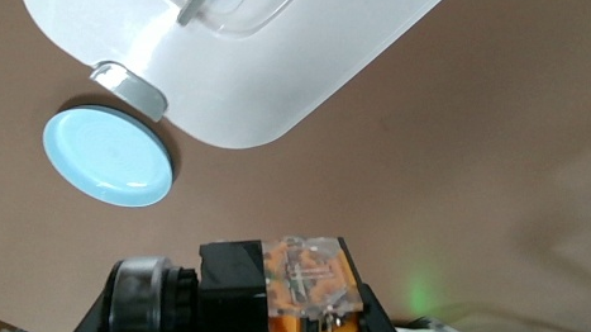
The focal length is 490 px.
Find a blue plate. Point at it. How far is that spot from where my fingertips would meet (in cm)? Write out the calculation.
Where the fingertips would meet: pixel (238, 300), depth ≈ 16.4 cm
Blue plate: pixel (100, 148), depth ≈ 68.3 cm
Forward = object depth - fingertip depth = 68.3 - 16.4 = 51.9 cm
Right of the fingertips ≈ -22.7 cm
Down from the fingertips ≈ -2.3 cm
Straight-line distance = sqrt(forward^2 + right^2 + down^2) = sqrt(51.9^2 + (-22.7)^2 + (-2.3)^2) = 56.7 cm
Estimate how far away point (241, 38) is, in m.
0.35
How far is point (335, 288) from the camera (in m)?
0.12
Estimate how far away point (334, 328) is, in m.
0.12
